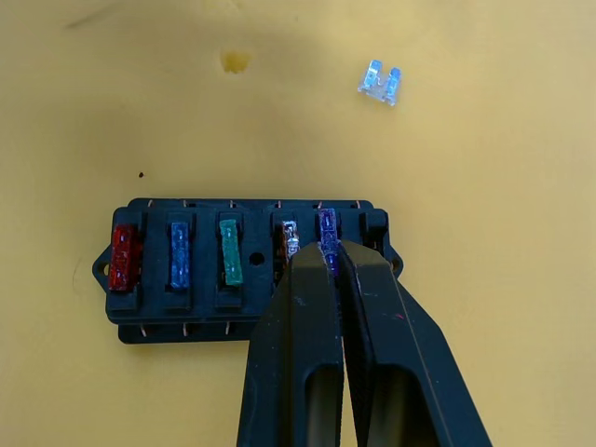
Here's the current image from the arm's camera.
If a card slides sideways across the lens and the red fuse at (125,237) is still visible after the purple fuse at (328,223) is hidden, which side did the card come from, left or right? right
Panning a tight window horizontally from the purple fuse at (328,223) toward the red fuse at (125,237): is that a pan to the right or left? left
